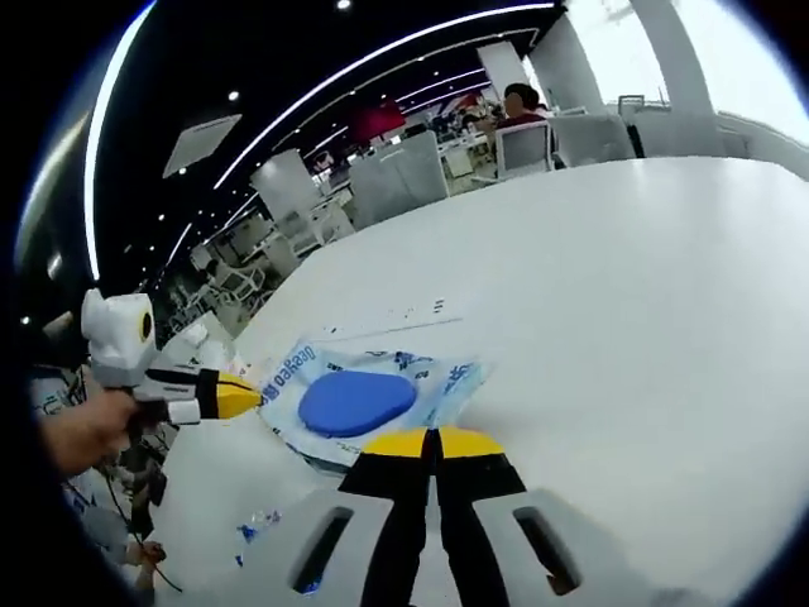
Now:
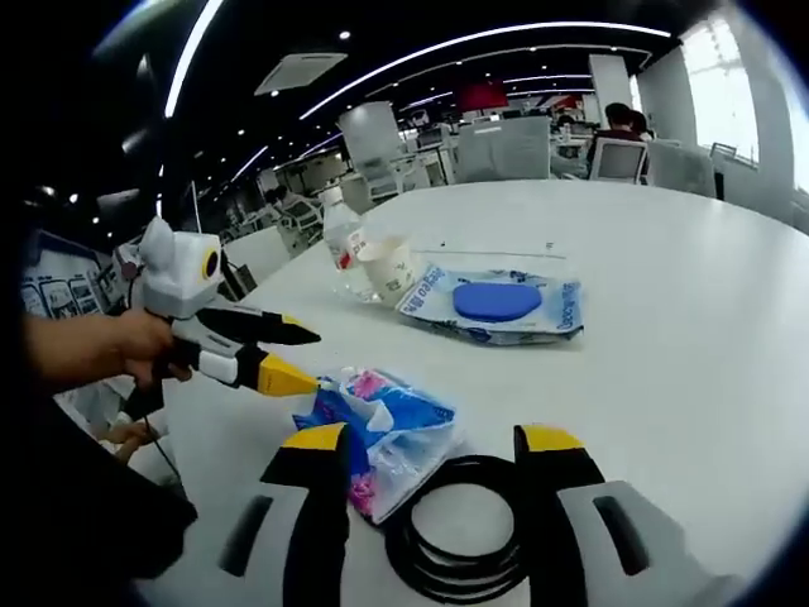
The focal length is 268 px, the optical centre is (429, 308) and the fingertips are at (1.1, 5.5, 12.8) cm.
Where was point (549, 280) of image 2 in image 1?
[434, 364]
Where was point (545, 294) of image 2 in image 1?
[423, 389]
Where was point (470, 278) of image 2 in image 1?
[343, 364]
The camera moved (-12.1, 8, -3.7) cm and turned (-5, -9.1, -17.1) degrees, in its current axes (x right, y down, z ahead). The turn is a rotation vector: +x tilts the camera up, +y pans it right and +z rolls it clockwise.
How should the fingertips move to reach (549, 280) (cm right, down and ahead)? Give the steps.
Match in image 1: (434, 364)
Lens distortion: too large to triangulate
Estimated depth ≈ 31.7 cm
Right of the camera ≈ 15.4 cm
Down from the camera ≈ -3.6 cm
From the fingertips = (right, down, depth) - fingertips = (15.4, -3.6, 31.7) - (1.1, 5.5, 12.8) = (14.3, -9.1, 18.9) cm
Between the fingers? no
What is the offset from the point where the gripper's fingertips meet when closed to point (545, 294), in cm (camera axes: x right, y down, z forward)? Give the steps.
Match in image 1: (423, 389)
Lens distortion: too large to triangulate
Estimated depth ≈ 30.2 cm
Right of the camera ≈ 14.1 cm
Down from the camera ≈ -1.7 cm
From the fingertips = (right, down, depth) - fingertips = (14.1, -1.7, 30.2) - (1.1, 5.5, 12.8) = (13.0, -7.2, 17.4) cm
Between the fingers? no
